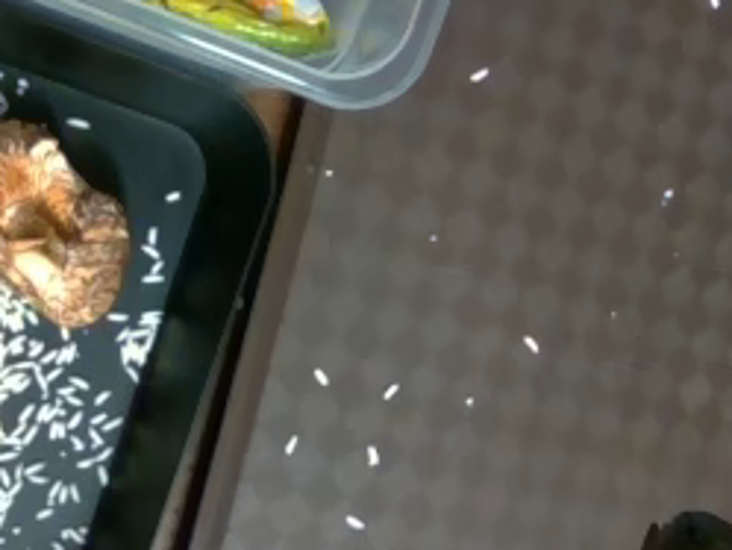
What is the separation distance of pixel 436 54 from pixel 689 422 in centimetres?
16.5

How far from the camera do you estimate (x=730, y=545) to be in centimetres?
9.0

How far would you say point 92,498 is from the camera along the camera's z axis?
294mm

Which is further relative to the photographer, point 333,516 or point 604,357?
point 604,357

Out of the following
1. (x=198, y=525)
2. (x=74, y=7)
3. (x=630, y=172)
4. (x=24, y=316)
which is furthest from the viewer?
(x=630, y=172)

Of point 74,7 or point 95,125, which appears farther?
point 95,125

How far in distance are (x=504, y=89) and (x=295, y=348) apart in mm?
113

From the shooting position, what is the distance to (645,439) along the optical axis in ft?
1.208

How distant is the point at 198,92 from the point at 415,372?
120 millimetres

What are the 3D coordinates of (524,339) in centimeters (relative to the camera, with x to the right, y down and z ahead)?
(5.3, 2.2, 34.6)

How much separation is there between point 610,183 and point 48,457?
0.700ft

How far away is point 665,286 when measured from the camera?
0.367m

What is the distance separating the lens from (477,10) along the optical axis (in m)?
0.329

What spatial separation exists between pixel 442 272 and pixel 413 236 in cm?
1.6

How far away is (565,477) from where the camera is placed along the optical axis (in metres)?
0.357

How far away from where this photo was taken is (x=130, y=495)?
0.293m

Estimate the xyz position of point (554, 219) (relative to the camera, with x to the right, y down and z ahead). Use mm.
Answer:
(63, -20, 347)

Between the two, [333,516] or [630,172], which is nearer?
[333,516]

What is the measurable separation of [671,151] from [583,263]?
2.08 inches

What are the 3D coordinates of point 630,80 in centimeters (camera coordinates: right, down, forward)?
(9.1, -6.9, 35.4)

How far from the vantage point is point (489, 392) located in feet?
1.123

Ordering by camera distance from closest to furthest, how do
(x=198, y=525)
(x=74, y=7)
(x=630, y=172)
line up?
(x=74, y=7) → (x=198, y=525) → (x=630, y=172)

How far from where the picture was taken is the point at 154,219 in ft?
0.959
